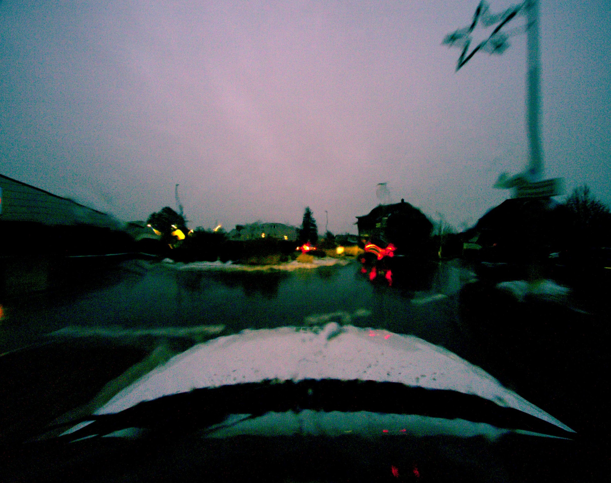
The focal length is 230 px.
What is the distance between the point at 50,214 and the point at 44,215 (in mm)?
490

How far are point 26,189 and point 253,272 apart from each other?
27511 mm

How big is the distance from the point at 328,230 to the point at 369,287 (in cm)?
4500

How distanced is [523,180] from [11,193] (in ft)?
119

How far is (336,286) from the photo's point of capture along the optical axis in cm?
745

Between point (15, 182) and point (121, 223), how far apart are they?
896 cm

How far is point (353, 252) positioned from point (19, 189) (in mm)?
36081

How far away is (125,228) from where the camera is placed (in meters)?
29.3

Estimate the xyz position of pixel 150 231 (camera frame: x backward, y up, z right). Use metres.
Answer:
(-37.29, 1.33, -26.02)

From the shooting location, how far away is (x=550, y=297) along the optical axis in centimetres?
444

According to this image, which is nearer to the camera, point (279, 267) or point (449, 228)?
point (279, 267)

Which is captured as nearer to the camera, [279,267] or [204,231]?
[279,267]

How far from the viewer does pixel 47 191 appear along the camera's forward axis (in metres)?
23.4

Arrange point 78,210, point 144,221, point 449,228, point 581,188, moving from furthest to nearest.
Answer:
point 144,221 > point 449,228 > point 78,210 > point 581,188

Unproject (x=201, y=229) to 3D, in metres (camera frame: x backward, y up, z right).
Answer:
(-13.77, 0.63, -6.53)

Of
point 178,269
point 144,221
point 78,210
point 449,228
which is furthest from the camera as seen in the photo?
point 144,221

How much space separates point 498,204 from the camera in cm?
470

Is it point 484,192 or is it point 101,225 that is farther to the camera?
point 101,225

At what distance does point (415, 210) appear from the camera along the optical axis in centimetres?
3289

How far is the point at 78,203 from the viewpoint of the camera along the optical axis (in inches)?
996

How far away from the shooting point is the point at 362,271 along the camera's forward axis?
3253 cm

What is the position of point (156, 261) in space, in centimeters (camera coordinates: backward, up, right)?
(-1352, -126, -909)

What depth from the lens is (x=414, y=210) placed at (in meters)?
33.1
